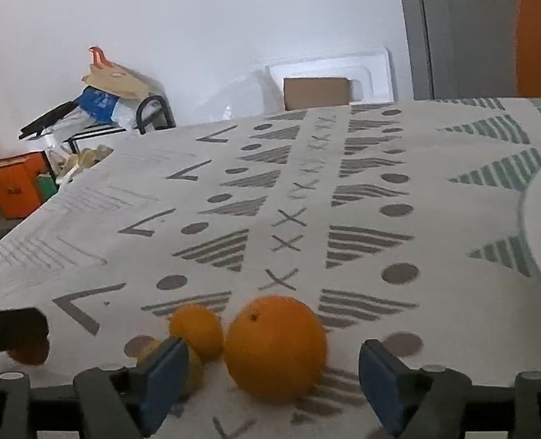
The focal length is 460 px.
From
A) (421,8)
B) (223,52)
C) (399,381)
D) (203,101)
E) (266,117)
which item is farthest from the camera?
(203,101)

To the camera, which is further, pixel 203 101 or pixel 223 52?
pixel 203 101

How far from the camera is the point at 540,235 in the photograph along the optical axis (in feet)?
0.560

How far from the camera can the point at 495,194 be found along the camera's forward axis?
25.8 centimetres

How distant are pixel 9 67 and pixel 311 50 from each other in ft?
5.155

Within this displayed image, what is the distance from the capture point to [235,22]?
163.1cm

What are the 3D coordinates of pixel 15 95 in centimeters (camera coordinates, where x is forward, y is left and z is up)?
(210.8, 135.2, 67.1)

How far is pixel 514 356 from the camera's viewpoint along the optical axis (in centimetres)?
16.1

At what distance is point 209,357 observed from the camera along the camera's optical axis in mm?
200

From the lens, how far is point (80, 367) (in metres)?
0.213

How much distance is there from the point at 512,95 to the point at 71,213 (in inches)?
61.23

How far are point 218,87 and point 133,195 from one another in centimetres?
150.7

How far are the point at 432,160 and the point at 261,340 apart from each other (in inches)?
8.29

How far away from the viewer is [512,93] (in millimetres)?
1442

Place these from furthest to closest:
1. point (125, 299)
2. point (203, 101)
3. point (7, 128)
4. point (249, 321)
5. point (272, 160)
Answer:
point (7, 128) → point (203, 101) → point (272, 160) → point (125, 299) → point (249, 321)

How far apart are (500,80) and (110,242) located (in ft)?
5.059

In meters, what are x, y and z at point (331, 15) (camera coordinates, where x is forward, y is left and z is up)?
(1.519, -0.215, 0.732)

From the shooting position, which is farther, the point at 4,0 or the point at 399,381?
the point at 4,0

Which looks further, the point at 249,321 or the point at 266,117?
the point at 266,117

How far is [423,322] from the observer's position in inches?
7.55

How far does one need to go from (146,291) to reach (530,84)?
54.2 centimetres

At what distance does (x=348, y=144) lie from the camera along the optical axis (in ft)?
1.219

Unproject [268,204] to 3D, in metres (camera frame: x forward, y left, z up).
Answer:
(0.300, 0.001, 0.010)
